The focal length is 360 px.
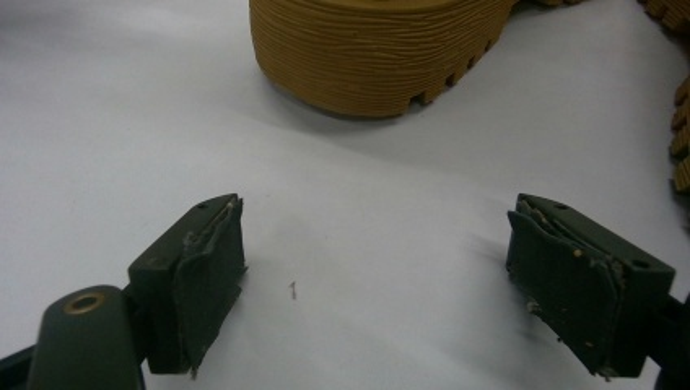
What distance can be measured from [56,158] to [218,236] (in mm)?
101

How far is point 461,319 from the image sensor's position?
96 mm

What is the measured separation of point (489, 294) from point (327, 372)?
49 millimetres

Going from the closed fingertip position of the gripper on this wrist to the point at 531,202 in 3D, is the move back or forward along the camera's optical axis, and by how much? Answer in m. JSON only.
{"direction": "back", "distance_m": 0.029}

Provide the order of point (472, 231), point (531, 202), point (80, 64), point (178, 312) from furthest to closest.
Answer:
point (80, 64)
point (472, 231)
point (531, 202)
point (178, 312)

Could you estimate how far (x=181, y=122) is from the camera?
0.462 ft

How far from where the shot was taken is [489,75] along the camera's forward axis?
6.22 inches

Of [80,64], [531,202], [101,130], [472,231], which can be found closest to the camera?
[531,202]

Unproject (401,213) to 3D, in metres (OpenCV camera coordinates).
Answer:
(0.019, 0.006, 0.115)

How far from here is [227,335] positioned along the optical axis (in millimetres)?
93

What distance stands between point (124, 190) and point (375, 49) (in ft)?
0.318

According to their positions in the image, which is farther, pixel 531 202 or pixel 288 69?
pixel 288 69

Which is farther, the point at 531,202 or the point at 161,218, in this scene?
the point at 161,218

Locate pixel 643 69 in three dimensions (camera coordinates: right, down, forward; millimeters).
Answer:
(137, -58, 161)

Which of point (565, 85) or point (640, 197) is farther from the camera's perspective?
point (565, 85)

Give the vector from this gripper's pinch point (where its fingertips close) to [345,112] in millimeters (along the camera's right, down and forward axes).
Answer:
(-8, -37, 20)

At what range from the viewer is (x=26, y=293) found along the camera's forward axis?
3.94 inches

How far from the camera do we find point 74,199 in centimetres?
11.9

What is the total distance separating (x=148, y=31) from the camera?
0.595 feet

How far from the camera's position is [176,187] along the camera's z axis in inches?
4.79

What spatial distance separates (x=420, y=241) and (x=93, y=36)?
19.2cm

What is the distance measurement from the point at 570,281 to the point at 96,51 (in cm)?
21.3

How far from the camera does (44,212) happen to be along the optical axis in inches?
4.57

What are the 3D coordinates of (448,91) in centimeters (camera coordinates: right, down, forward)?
(4.5, -4.4, 15.1)

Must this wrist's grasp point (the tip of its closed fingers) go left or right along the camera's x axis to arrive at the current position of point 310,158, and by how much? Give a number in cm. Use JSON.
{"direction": "left", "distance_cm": 2.1}

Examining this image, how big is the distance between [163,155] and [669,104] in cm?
20.4

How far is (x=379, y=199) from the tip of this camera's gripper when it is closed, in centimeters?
0.9
